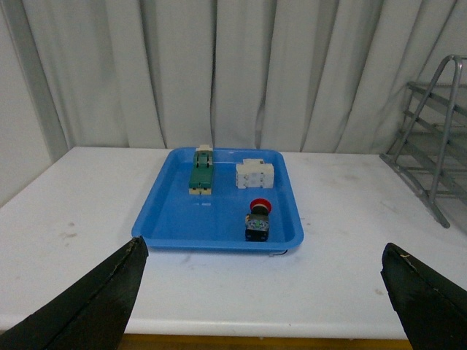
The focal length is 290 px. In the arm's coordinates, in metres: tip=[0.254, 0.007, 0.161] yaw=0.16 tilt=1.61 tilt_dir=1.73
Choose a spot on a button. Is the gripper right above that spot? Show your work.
Button: pixel (257, 218)
Spot straight below the gripper: below the picture
Gap right in the picture ~ 0.035 m
Gap up in the picture ~ 0.305 m
Picture right, in the arm's axes = (cos(yaw), sin(yaw)) = (cos(0.16), sin(0.16)) = (0.987, 0.159)
Picture up, in the arm's axes = (-sin(yaw), cos(yaw)) = (-0.159, 0.987)
Move = gap right * picture right + gap up * picture up = 0.035 * (0.987, 0.159) + 0.305 * (-0.159, 0.987) = (-0.014, 0.307) m
Goal = tip + move = (0.254, 0.007) + (-0.014, 0.307) = (0.240, 0.314) m
Distance to move = sqrt((-0.014)**2 + 0.307**2) = 0.307 m
Lined up (within 0.02 m)? 0.307 >= 0.02, so no
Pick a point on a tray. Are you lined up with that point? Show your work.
Tray: pixel (182, 218)
Spot straight below the gripper: below the picture
Gap right in the picture ~ -0.093 m
Gap up in the picture ~ 0.345 m
Picture right, in the arm's axes = (cos(yaw), sin(yaw)) = (cos(0.16), sin(0.16)) = (0.987, 0.159)
Picture up, in the arm's axes = (-sin(yaw), cos(yaw)) = (-0.159, 0.987)
Move = gap right * picture right + gap up * picture up = -0.093 * (0.987, 0.159) + 0.345 * (-0.159, 0.987) = (-0.147, 0.326) m
Goal = tip + move = (0.254, 0.007) + (-0.147, 0.326) = (0.107, 0.333) m
Distance to move = sqrt((-0.147)**2 + 0.326**2) = 0.358 m
Lined up (within 0.02 m)? 0.358 >= 0.02, so no
